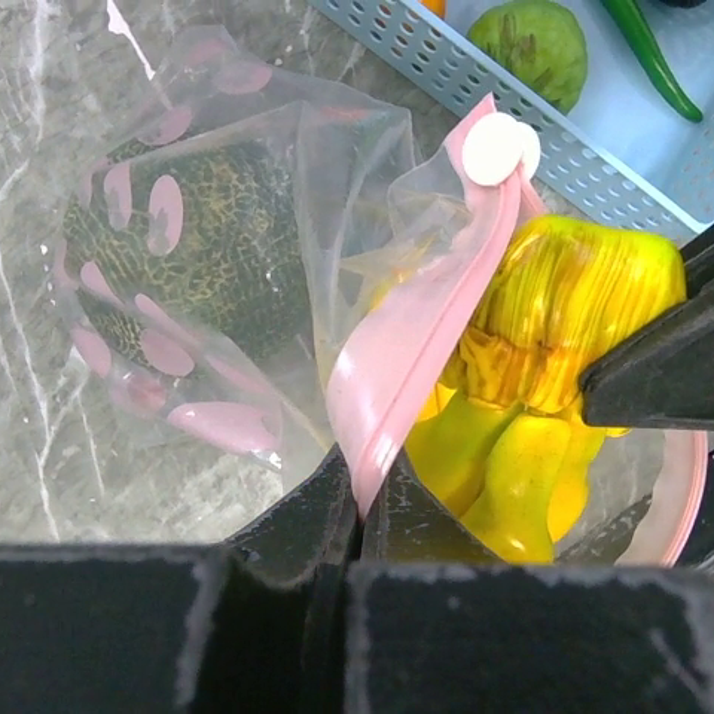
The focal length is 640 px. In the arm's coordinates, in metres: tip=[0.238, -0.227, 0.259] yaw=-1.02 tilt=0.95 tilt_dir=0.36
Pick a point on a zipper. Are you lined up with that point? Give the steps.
Zipper: pixel (411, 335)
Spot straight below the gripper: (290, 403)
Error right in the image ≈ 0.001 m
Error up in the image ≈ 0.022 m
Image right, in the arm's axes = (cos(yaw), sin(yaw)) = (cos(-1.02), sin(-1.02)) = (0.523, -0.852)
Image up, in the arm's axes = (-sin(yaw), cos(yaw)) = (0.852, 0.523)
Move = error right * image right + error up * image up = 0.001 * (0.523, -0.852) + 0.022 * (0.852, 0.523) = (0.019, 0.011) m
Target = tip + move = (0.238, -0.227) + (0.019, 0.011) = (0.257, -0.216) m
Length of the move = sqrt(0.019^2 + 0.011^2) = 0.022 m
Lined up (within 0.02 m)? 0.022 >= 0.02, so no
